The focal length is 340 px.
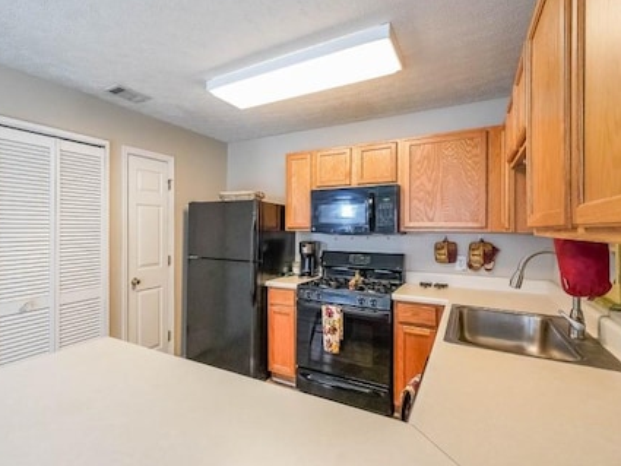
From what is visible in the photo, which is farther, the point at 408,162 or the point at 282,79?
the point at 408,162

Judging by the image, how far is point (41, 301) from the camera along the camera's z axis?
6.98 ft

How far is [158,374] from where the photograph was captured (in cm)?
104

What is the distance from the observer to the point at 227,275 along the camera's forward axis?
303 centimetres

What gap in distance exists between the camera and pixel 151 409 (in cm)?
84

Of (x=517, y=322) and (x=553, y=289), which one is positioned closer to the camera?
(x=517, y=322)

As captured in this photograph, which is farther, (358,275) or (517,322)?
(358,275)

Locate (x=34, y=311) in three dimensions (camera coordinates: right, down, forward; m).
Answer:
(-1.93, 0.55, 2.10)

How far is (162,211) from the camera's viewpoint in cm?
312

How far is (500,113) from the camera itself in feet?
9.68

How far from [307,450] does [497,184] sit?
248 centimetres

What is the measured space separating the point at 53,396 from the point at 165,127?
2.78m

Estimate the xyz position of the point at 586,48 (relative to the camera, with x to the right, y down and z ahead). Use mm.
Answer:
(557, -383, 797)

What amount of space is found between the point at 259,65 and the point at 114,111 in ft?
4.78

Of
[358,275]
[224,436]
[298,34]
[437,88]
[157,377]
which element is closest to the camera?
[224,436]

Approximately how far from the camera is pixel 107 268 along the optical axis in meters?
2.56

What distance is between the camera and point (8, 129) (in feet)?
6.31

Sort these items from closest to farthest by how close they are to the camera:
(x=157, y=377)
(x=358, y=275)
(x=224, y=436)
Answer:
(x=224, y=436), (x=157, y=377), (x=358, y=275)

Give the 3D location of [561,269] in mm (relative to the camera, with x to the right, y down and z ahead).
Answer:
(1045, 154, 1642)

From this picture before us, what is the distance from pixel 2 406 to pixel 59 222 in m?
1.85

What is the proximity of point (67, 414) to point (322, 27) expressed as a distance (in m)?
1.91

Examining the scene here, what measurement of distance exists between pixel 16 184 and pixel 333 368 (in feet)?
8.54

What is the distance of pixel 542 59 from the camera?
1205mm
